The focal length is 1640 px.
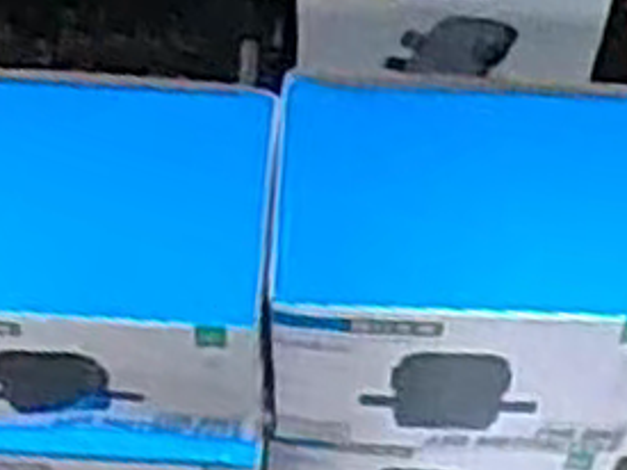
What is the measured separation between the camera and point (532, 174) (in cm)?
48.3

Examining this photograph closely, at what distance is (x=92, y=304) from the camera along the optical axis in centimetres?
46.0

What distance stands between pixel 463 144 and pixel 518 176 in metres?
0.019

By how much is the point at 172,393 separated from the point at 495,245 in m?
0.109

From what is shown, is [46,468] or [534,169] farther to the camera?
[46,468]

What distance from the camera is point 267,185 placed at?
1.555 feet

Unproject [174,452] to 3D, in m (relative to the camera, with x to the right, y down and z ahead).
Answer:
(-0.045, 0.071, 0.531)

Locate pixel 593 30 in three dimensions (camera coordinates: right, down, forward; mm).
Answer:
(94, -69, 557)

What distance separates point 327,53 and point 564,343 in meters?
0.148

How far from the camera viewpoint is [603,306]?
0.464m

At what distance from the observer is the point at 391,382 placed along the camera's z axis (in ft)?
1.627

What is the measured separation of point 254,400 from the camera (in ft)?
1.641

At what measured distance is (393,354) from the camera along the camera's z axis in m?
0.484

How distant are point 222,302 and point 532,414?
0.357ft

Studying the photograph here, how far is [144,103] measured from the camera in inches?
19.05

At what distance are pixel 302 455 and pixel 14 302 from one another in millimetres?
145

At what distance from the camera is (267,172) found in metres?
0.475

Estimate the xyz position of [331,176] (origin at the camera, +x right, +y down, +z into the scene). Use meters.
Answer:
(0.005, -0.017, 0.477)

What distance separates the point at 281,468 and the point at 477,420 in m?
0.093
